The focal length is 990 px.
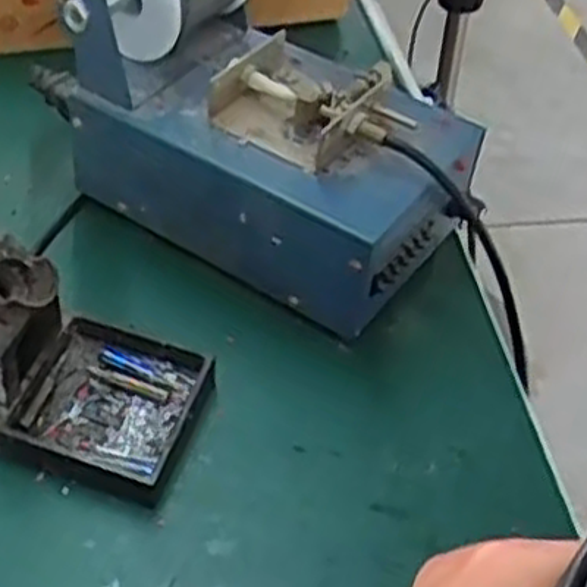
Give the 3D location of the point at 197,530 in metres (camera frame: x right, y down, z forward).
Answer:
(-0.039, 0.096, 0.403)

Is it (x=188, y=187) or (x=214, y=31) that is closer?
(x=188, y=187)

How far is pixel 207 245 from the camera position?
509 millimetres

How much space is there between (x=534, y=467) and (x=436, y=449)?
4.7 centimetres

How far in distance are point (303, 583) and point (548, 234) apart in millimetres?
1514

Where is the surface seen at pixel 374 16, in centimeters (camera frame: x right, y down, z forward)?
(4.5, -15.3, 54.7)

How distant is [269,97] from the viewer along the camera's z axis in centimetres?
50.8

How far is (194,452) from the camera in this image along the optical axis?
0.433 metres

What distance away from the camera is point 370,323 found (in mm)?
483

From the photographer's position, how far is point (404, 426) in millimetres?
451

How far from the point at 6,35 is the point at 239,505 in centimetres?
39.6

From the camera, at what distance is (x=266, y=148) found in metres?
0.484

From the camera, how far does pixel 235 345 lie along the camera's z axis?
0.484 meters

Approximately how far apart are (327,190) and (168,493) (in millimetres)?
157

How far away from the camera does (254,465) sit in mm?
429

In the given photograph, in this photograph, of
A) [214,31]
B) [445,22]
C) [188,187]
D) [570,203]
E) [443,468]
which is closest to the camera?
[443,468]

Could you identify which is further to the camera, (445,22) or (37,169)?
(445,22)

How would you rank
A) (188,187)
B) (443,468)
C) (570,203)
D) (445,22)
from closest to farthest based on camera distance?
(443,468)
(188,187)
(445,22)
(570,203)

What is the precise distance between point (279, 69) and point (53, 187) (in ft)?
0.477

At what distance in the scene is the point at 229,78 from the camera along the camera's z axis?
49.6cm

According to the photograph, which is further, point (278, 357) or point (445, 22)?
point (445, 22)

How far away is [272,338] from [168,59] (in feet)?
0.543

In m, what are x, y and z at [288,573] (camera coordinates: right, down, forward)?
(-0.002, 0.110, 0.397)
